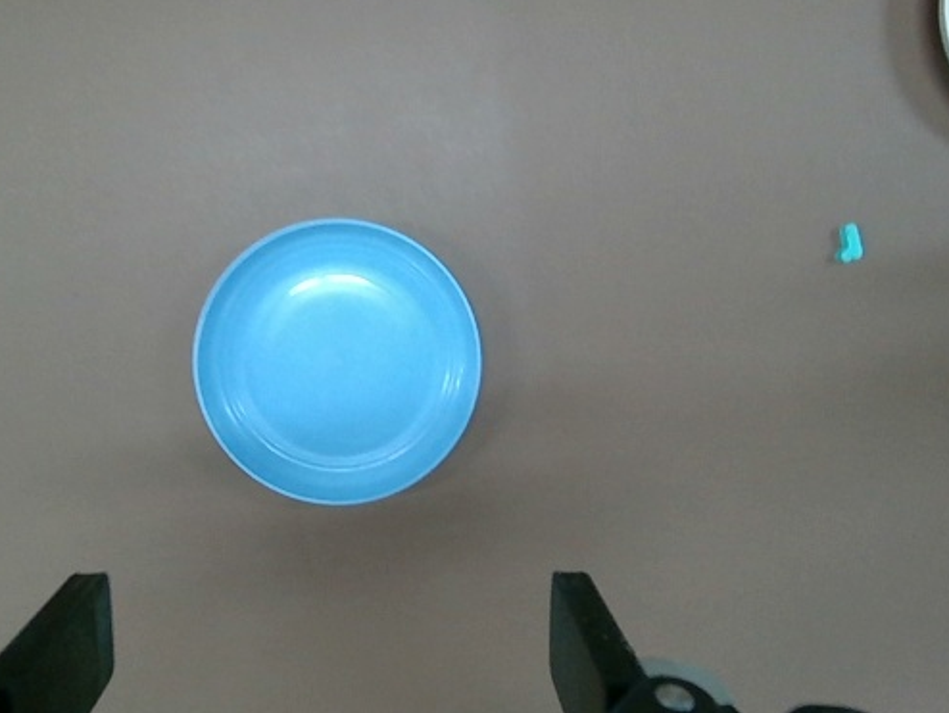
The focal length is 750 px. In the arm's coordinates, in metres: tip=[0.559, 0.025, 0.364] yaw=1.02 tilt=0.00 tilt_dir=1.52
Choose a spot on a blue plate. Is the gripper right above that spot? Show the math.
Blue plate: pixel (339, 344)
Spot straight below the gripper: (365, 349)
Gap right in the picture ≈ -0.019 m
Gap up in the picture ≈ 0.004 m
Picture right, in the arm's axes = (cos(yaw), sin(yaw)) = (cos(1.02), sin(1.02)) = (0.523, 0.852)
Picture up, in the arm's axes = (-sin(yaw), cos(yaw)) = (-0.852, 0.523)
Move = gap right × picture right + gap up × picture up = -0.019 × (0.523, 0.852) + 0.004 × (-0.852, 0.523) = (-0.013, -0.014) m
New position = tip + move = (0.559, 0.025) + (-0.013, -0.014) = (0.546, 0.011) m
Distance to move = √((-0.013)² + (-0.014)²) = 0.019 m
Lined up (within 0.02 m)? 0.019 < 0.02, so yes
